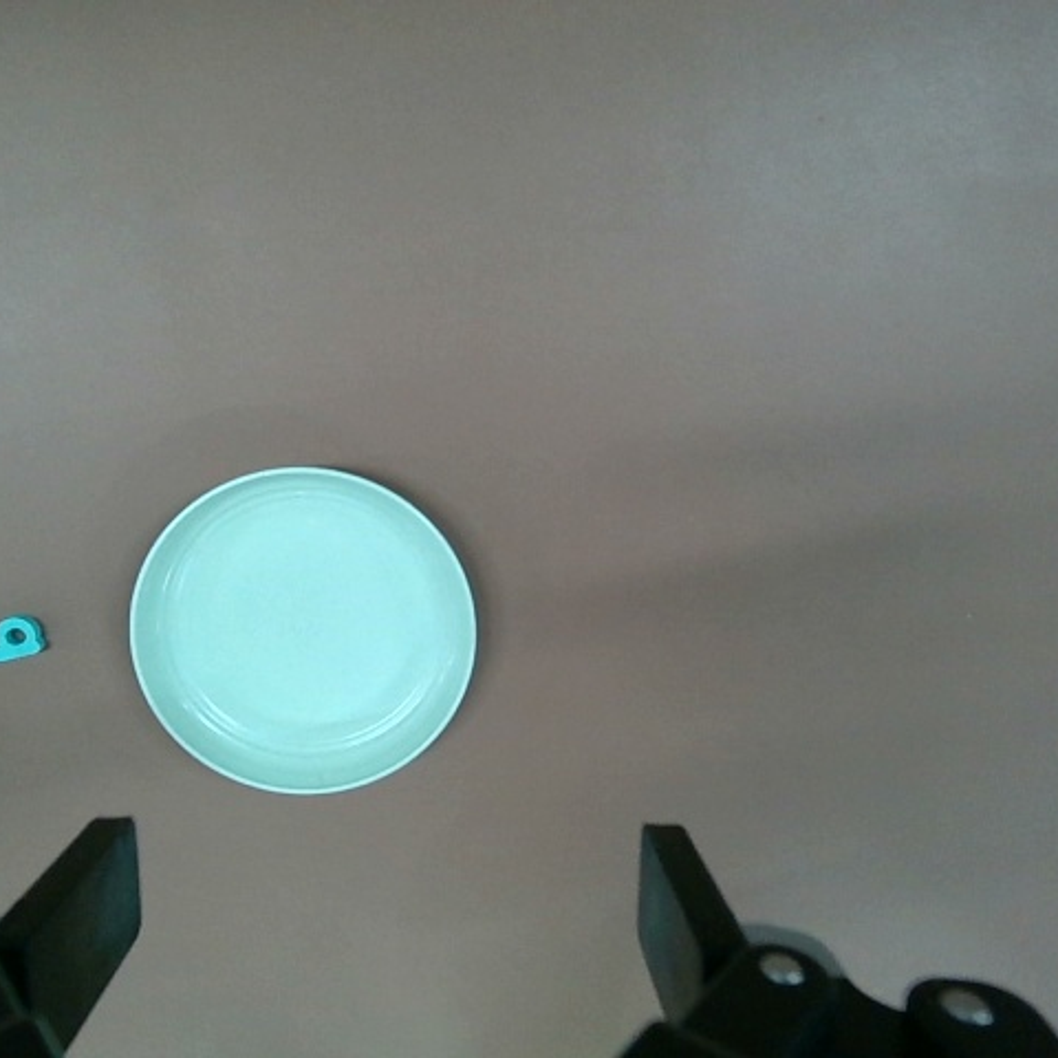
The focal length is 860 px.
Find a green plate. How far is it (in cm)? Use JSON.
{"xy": [303, 629], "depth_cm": 51.5}
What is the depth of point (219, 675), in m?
0.52
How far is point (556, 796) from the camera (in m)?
0.55
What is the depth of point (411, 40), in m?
0.45
